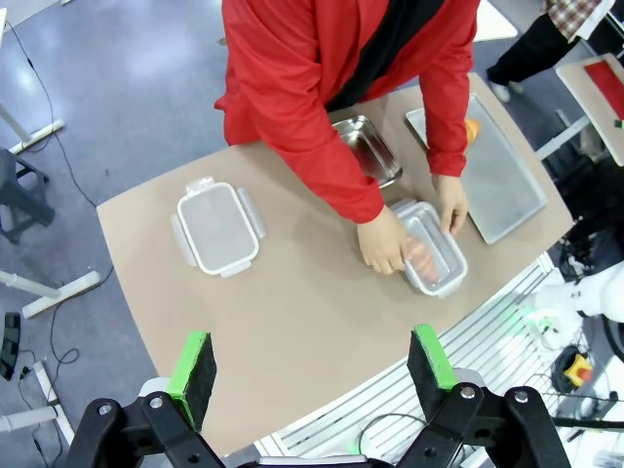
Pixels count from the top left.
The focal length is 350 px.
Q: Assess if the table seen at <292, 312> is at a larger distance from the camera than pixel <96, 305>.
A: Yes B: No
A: B
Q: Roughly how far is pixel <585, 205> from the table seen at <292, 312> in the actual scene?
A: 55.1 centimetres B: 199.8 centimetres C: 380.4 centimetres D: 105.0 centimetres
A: B
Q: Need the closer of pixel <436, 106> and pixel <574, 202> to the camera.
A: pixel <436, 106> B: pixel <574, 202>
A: A
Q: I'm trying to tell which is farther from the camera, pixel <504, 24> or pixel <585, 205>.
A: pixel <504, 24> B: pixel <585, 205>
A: B
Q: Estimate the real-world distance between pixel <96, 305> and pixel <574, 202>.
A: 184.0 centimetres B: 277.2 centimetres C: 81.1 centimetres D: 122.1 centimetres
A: B
